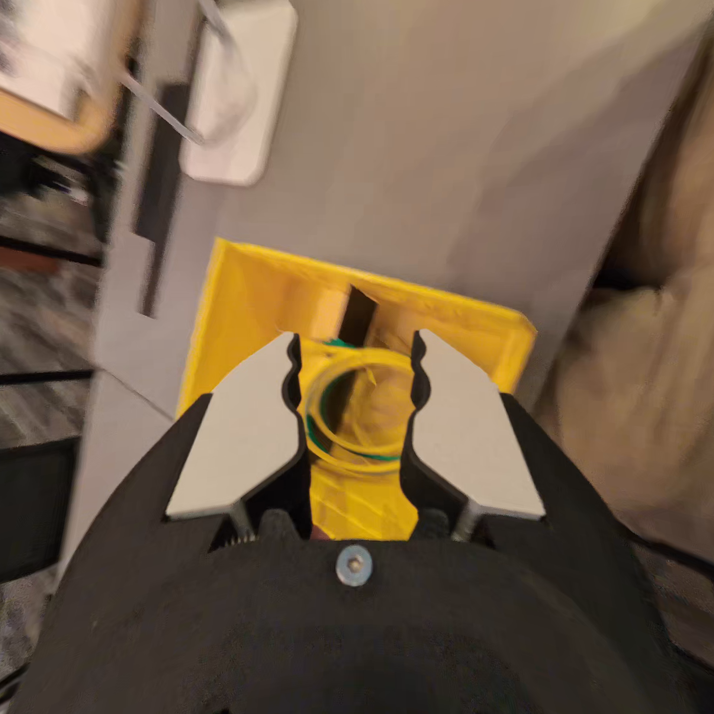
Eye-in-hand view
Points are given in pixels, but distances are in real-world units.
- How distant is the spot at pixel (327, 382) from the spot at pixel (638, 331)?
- Roughly 27.0 cm in a straight line.
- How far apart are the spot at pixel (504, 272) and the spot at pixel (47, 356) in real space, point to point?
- Just about 314.2 cm.
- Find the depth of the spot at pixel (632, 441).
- Around 23.3 cm.
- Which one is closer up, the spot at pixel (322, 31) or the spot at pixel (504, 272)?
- I'd say the spot at pixel (504, 272).
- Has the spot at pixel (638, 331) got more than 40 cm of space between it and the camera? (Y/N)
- N.
